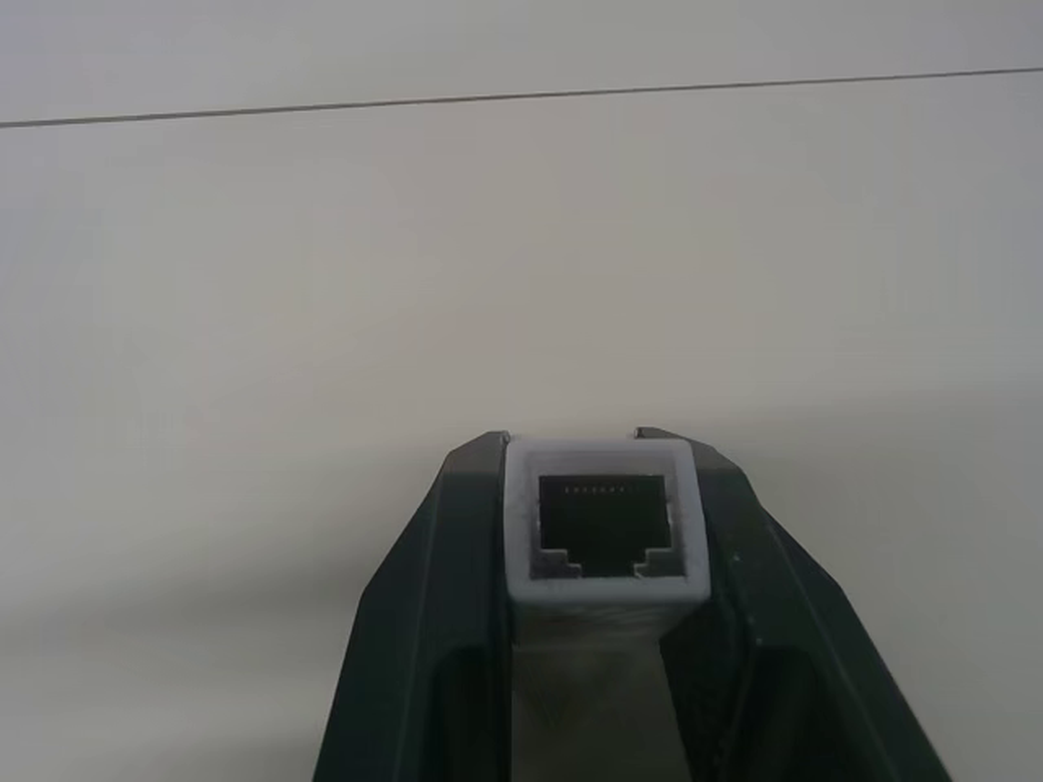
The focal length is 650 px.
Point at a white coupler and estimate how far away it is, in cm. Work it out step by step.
Location: (607, 535)
Edge pixels: (514, 609), (691, 609)
Apparent size = 691 - 514 = 177 px
True size ≈ 1.9 cm
Depth = focal length * true size / apparent size = 650 * 1.9 / 177 = 7.0 cm
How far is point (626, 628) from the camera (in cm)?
7.5
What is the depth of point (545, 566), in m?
0.07
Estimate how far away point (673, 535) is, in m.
0.07
